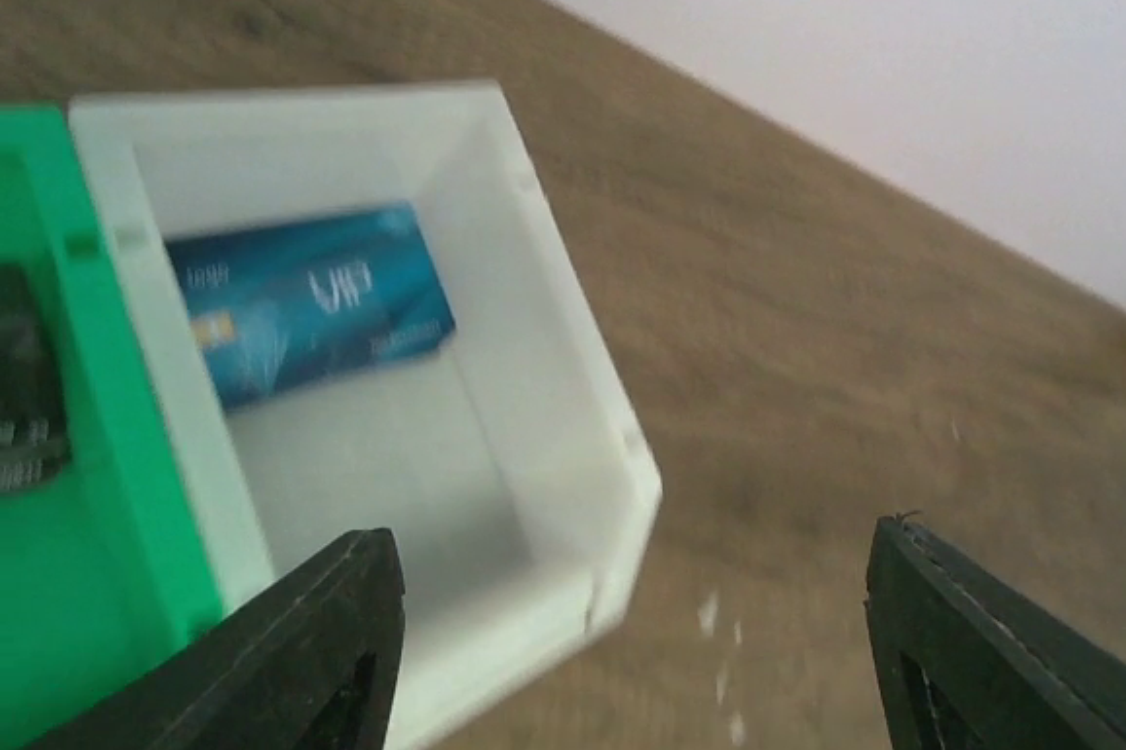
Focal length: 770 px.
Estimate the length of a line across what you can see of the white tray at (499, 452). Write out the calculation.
True span ≈ 18.7 cm
Edge pixels: (292, 94), (494, 700)
Span in pixels = √((494 − 292)² + (700 − 94)²) = 639 px
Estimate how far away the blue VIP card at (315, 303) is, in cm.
25.7
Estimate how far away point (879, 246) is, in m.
0.489
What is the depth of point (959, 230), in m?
0.556
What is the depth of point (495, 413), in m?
0.278
